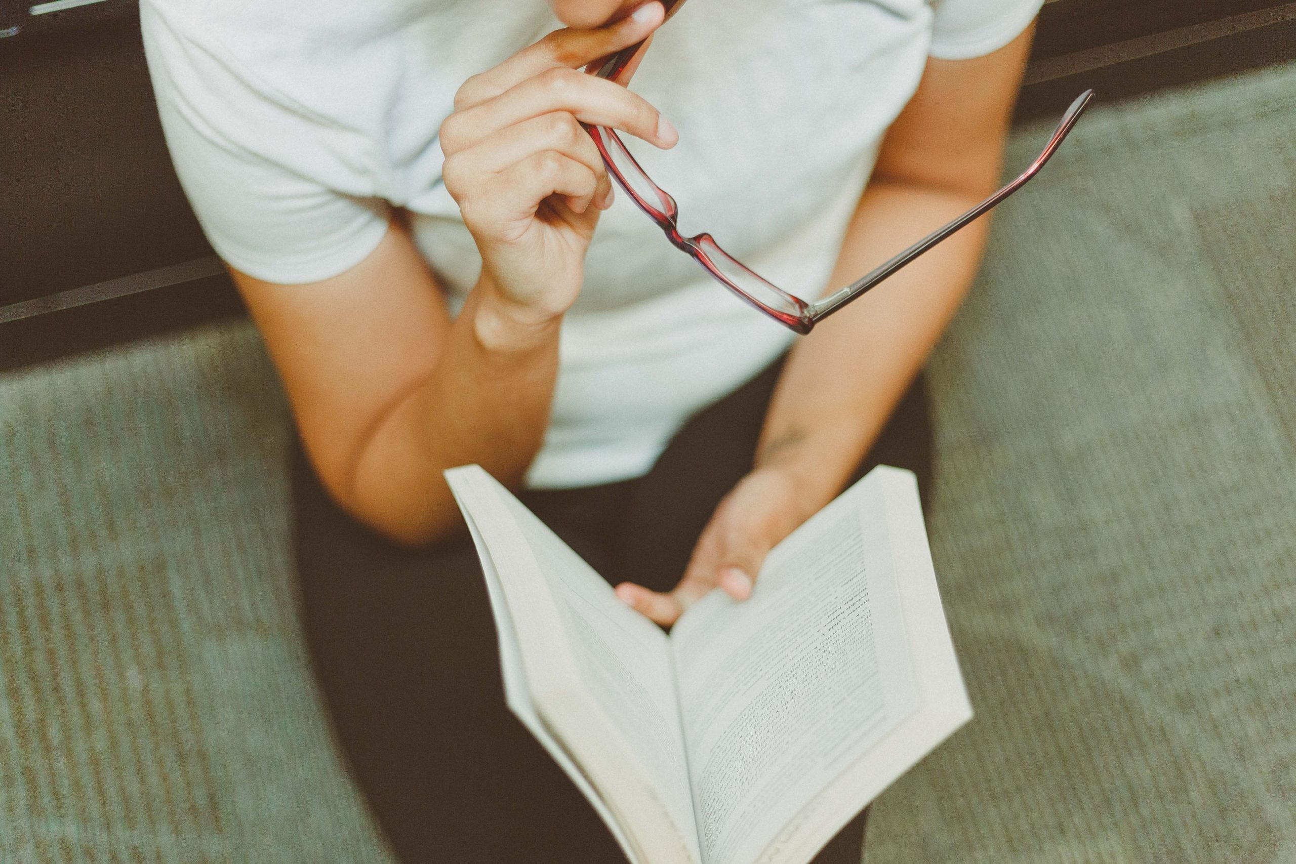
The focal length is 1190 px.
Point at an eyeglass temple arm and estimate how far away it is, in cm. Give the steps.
Position in the image: (950, 227)
Edge pixels: (813, 320), (1093, 95)
Apparent size = sqrt((1093 - 813)^2 + (320 - 95)^2) = 359 px
Physical size: about 12.5 cm
Depth = focal length * physical size / apparent size = 1190 * 12.5 / 359 = 41.4 cm
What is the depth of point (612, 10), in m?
0.358
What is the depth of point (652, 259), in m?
0.488
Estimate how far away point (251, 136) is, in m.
0.402
